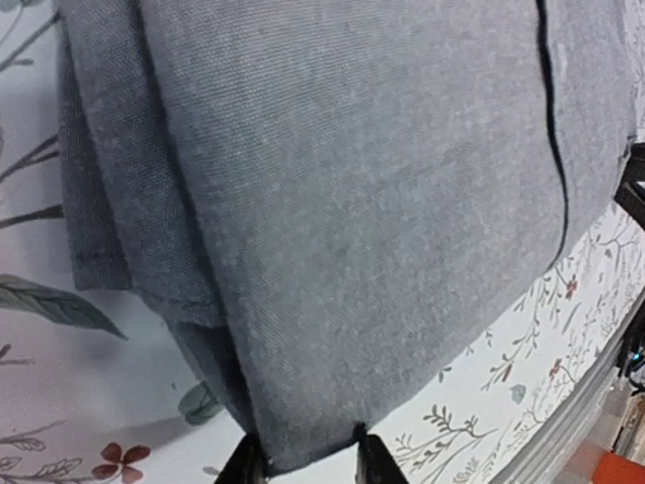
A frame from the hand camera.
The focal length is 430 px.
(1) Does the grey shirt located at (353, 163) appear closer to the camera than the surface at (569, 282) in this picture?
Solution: Yes
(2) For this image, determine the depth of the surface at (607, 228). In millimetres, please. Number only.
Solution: 265
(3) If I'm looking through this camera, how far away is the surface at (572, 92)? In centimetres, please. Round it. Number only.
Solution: 11
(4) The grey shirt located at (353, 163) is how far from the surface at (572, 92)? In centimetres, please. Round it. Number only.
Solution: 9
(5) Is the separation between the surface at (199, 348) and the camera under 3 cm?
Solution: No
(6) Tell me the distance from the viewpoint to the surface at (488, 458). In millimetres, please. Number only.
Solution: 228
